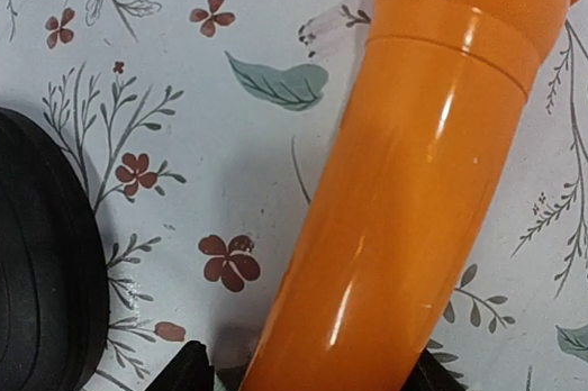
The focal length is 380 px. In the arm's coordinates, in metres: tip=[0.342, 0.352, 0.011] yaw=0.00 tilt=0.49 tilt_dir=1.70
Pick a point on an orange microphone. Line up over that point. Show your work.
Orange microphone: at (428, 153)
Where the gripper would land: (300, 357)
Gap right in the image ≈ 0.025 m
Gap up in the image ≈ 0.052 m
Image right, in the arm's axes = (cos(yaw), sin(yaw)) = (cos(0.00), sin(0.00)) = (1.000, 0.000)
Image up, in the arm's axes = (-sin(yaw), cos(yaw)) = (0.000, 1.000)
Move = gap right * image right + gap up * image up = 0.025 * (1.000, 0.000) + 0.052 * (0.000, 1.000) = (0.025, 0.052) m
New position = tip + move = (0.342, 0.352) + (0.025, 0.052) = (0.367, 0.404) m
Length of the move = sqrt(0.025^2 + 0.052^2) = 0.058 m
Already lined up (within 0.02 m)? 0.058 >= 0.02, so no
